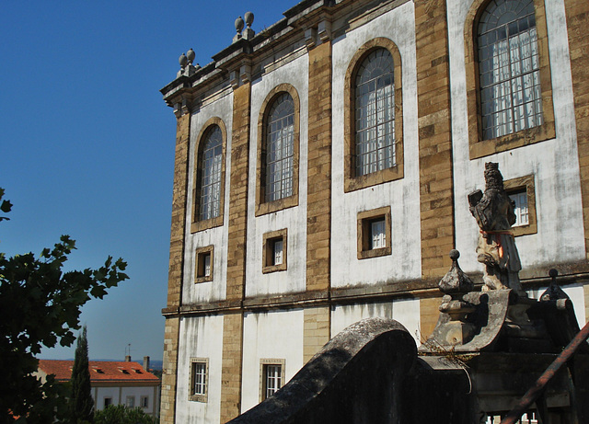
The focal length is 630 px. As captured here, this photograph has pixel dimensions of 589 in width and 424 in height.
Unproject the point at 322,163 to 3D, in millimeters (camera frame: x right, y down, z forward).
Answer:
(801, -1392, 18000)

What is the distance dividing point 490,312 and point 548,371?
1.60 meters

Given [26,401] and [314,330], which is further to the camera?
[314,330]

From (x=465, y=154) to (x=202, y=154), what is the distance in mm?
11968

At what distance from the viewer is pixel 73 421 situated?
408 cm

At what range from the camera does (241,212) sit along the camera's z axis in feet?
67.7

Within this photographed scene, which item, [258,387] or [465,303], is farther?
[258,387]

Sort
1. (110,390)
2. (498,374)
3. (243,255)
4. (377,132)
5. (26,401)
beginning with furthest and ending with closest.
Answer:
(110,390), (243,255), (377,132), (498,374), (26,401)

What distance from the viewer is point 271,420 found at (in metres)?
3.94

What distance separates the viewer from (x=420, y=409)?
5051 millimetres

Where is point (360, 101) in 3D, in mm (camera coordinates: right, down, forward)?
(1854, -3111, 17766)

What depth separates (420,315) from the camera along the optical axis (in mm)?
14570

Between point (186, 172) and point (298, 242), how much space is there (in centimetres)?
744

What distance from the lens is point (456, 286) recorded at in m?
6.65

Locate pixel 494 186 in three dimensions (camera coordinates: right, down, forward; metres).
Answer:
(2.34, -0.30, 7.38)

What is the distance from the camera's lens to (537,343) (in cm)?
668

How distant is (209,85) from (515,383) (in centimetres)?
1981

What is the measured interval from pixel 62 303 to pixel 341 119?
47.1 ft

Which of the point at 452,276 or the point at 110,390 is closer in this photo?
the point at 452,276

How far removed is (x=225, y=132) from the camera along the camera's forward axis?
74.0 feet

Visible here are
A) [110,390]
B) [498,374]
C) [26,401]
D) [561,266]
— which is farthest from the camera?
[110,390]

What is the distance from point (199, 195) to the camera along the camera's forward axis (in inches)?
922

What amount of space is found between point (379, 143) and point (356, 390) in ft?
41.9
